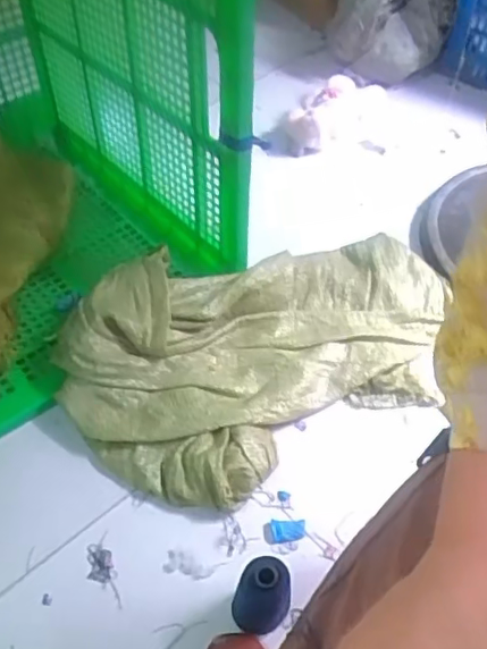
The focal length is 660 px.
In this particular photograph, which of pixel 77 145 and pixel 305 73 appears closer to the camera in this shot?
pixel 77 145

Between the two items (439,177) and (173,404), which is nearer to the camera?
(173,404)

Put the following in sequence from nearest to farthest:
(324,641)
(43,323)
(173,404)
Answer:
1. (324,641)
2. (173,404)
3. (43,323)

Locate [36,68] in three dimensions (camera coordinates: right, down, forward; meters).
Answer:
(-0.372, -0.460, 1.188)

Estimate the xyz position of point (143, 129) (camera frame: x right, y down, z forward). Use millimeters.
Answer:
(-156, -304, 1032)

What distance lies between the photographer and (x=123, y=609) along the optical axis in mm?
759

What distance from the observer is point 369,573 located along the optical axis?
1.125 ft

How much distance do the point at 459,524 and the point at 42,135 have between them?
3.932 ft

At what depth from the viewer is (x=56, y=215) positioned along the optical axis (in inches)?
43.33

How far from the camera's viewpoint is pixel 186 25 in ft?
2.613

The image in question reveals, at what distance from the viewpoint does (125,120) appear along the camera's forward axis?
1.057 metres

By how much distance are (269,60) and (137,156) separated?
493 mm

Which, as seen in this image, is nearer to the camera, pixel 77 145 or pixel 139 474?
pixel 139 474

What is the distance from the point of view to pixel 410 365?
38.00 inches

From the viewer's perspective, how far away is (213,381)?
914 mm

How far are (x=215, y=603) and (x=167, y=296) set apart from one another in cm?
42.0

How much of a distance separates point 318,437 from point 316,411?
0.037 meters

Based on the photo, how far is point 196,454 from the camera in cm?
85.3

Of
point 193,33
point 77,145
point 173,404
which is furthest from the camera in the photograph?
point 77,145

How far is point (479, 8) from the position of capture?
1370 millimetres

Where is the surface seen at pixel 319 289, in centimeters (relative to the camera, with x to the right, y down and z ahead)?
(12.1, -5.5, 104.6)

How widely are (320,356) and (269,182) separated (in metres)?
0.502

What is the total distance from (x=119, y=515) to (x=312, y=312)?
42.0 centimetres
